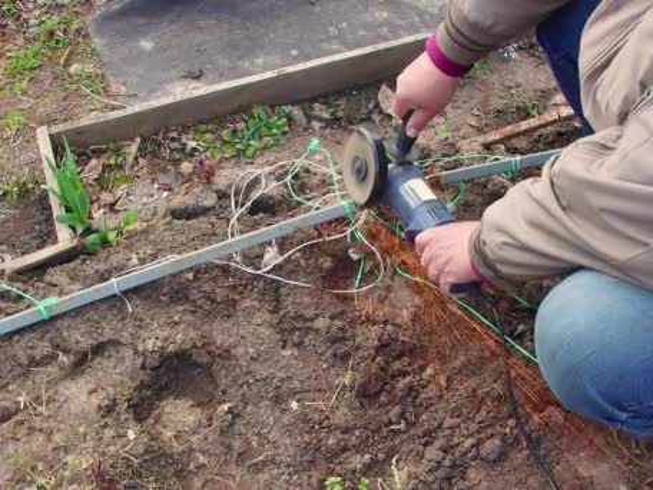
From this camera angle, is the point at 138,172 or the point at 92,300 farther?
the point at 138,172

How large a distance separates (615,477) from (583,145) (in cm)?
100

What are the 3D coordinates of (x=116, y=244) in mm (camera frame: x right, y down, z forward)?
(-735, -2, 2326)

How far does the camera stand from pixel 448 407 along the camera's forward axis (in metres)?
2.00

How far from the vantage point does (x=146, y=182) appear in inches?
104

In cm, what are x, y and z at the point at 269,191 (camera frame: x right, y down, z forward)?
(-21, -20, 253)

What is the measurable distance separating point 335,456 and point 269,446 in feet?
0.63

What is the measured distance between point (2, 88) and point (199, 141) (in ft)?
3.14

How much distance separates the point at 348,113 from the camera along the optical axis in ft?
9.49

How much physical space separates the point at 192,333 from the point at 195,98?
108 centimetres

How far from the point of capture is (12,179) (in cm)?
257

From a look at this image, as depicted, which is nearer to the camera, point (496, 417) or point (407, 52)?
point (496, 417)

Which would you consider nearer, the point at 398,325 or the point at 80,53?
the point at 398,325

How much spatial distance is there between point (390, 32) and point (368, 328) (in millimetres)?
1727

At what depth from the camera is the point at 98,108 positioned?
9.34ft

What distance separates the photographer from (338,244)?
239cm

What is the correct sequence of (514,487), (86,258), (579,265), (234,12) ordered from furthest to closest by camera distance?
(234,12) → (86,258) → (514,487) → (579,265)

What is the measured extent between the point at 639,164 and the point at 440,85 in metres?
0.85

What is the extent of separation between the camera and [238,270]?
2.27 metres

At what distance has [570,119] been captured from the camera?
2.81 metres

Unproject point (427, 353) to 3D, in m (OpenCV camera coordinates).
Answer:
(0.31, 0.34, 2.11)

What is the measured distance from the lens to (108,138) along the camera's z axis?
2701 millimetres

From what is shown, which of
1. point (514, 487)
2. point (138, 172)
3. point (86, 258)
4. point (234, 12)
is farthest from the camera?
point (234, 12)
